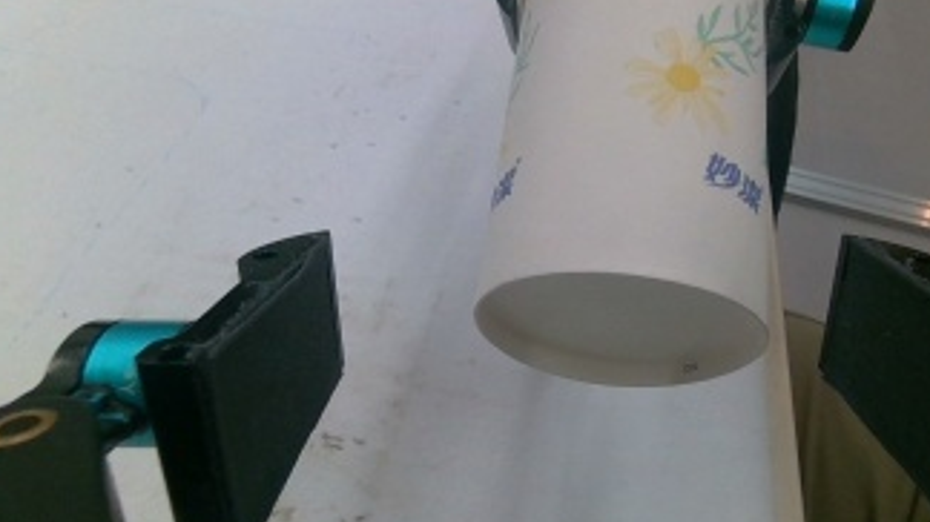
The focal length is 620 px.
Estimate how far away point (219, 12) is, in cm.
41.0
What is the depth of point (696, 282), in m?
0.096
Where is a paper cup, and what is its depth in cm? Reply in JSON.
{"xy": [624, 285], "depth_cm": 9.7}
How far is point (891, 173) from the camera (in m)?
1.212
